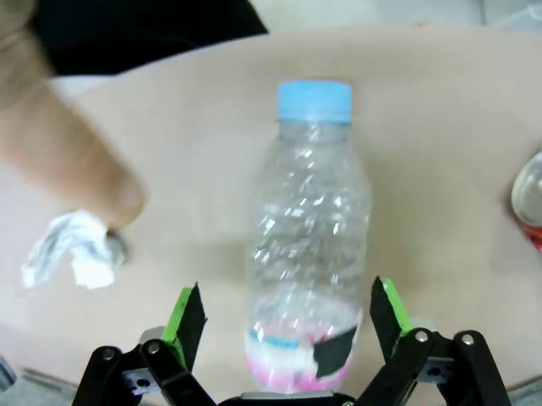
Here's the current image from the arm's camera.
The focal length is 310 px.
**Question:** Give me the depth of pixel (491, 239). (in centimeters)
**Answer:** 14.8 centimeters.

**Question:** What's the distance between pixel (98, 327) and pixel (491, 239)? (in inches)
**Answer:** 11.5 inches.

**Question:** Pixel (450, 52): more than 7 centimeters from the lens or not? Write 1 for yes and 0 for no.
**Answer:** 1

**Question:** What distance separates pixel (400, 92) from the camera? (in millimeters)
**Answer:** 140 millimeters.

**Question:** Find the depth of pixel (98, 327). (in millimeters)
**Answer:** 219 millimeters.

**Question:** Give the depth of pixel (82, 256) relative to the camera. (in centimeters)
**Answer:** 17.2 centimeters.

